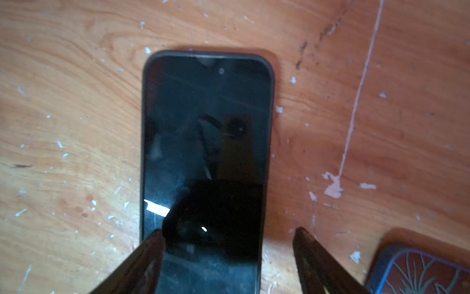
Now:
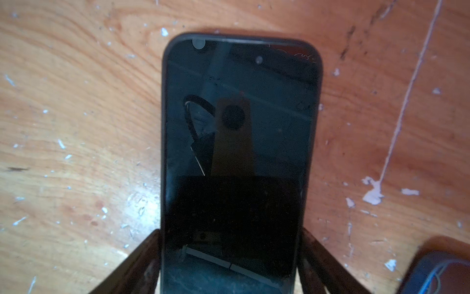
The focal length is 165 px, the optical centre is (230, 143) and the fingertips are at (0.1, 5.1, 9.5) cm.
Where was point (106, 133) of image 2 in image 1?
[97, 134]
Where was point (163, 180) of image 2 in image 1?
[144, 174]
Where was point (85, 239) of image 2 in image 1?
[76, 229]
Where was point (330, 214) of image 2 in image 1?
[295, 207]
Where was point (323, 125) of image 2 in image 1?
[284, 125]
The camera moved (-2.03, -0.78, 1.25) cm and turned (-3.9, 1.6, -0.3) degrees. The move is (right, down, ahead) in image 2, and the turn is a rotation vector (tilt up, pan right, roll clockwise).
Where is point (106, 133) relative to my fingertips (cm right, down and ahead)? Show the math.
Same point in image 1: (97, 134)
Lens distortion: small
With the camera's turn undone = (97, 134) rotated by (3.9, -1.6, 0.3) degrees = (88, 122)
Disparity in x = 88 - 106 = -18 px
Pixels from centre = 88 - 230 = -142 px
Depth = (focal length · move right - pixels from centre · move ahead) / disparity = (165 · (-2.03) - (-142) · 1.25) / (-18) = (-334.95 - (-177.5)) / (-18) = -157.45 / (-18) = 8.7 cm
Right of the camera = (x - centre x) · depth / focal length = (106 - 230) · 8.7 / 165 = -6.5 cm
Down from the camera = (y - centre y) · depth / focal length = (133 - 143) · 8.7 / 165 = -0.5 cm
Offset = (right, down, depth) - fingertips = (-6.5, -0.5, 8.7) - (0.1, 5.1, 9.5) = (-6.6, -5.6, -0.8) cm
Would the fingertips close on that exact spot? no
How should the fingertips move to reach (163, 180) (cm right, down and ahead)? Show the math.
Same point in image 1: (144, 174)
Lens distortion: small
With the camera's turn undone = (144, 174) rotated by (3.9, -1.6, 0.3) degrees = (139, 162)
Disparity in x = 139 - 163 = -24 px
Pixels from centre = 139 - 230 = -91 px
Depth = (focal length · move right - pixels from centre · move ahead) / disparity = (165 · (-2.03) - (-91) · 1.25) / (-24) = (-334.95 - (-113.75)) / (-24) = -221.2 / (-24) = 9.2 cm
Right of the camera ≈ -3.7 cm
Down from the camera ≈ 1.9 cm
Offset = (right, down, depth) - fingertips = (-3.7, 1.9, 9.2) - (0.1, 5.1, 9.5) = (-3.8, -3.2, -0.3) cm
Would the fingertips close on that exact spot? no
